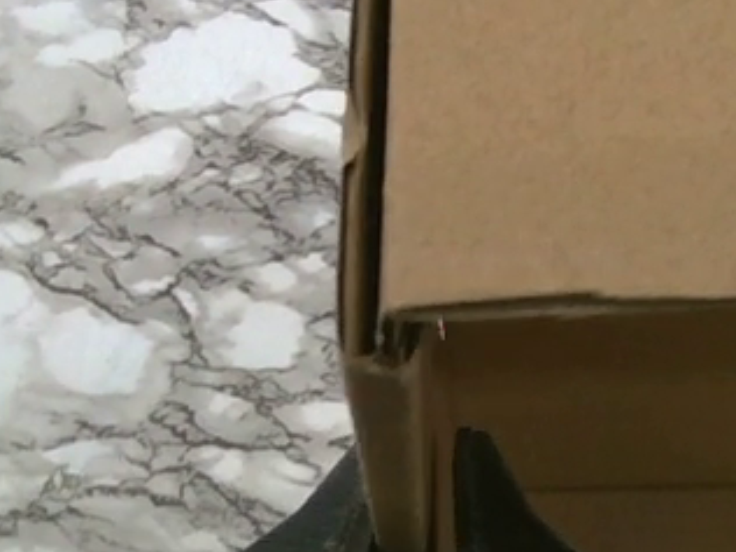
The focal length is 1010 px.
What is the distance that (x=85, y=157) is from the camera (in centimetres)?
31.2

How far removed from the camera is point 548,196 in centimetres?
7.7

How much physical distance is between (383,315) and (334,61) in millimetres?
259

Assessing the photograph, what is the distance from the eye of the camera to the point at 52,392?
0.895 feet

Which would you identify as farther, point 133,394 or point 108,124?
point 108,124

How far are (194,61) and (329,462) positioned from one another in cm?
14.2

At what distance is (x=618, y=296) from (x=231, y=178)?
240 mm

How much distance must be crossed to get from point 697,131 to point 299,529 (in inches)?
2.19

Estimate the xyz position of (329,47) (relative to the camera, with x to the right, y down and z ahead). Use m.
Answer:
(-0.011, -0.072, 0.327)

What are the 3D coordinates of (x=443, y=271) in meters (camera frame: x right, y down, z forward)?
(0.006, 0.000, 0.075)

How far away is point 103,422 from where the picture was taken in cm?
26.7

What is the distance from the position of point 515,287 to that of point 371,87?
0.024 m

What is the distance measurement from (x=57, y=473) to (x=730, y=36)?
0.221 metres

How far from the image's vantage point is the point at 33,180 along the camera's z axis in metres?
0.309

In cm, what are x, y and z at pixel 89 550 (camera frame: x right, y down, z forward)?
(-6.7, 6.7, 25.0)

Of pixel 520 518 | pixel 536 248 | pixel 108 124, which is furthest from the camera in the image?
pixel 108 124

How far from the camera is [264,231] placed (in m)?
0.293

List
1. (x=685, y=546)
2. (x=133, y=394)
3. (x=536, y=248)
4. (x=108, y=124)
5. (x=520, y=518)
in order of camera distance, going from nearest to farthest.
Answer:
(x=536, y=248)
(x=520, y=518)
(x=685, y=546)
(x=133, y=394)
(x=108, y=124)

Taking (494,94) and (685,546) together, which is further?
(685,546)

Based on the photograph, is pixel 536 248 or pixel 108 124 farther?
pixel 108 124

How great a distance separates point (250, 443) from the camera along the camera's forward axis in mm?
260

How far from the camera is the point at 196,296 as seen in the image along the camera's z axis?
0.932 ft

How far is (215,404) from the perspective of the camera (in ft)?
0.876
